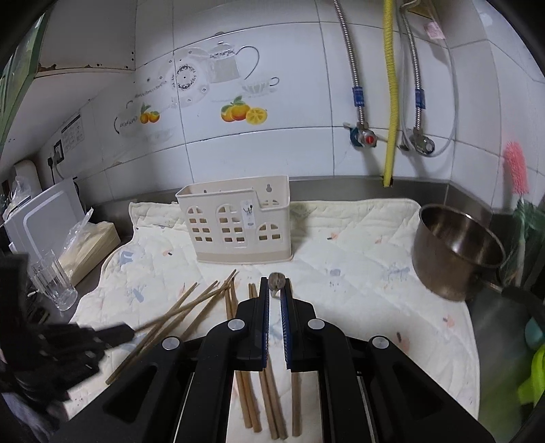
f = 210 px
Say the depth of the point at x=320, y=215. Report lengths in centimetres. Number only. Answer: 44.2
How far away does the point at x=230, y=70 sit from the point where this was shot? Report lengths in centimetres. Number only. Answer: 34.0
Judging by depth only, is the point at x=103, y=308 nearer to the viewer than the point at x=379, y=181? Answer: yes
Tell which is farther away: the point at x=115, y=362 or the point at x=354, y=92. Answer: point at x=354, y=92
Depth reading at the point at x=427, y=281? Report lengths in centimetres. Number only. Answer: 26.0
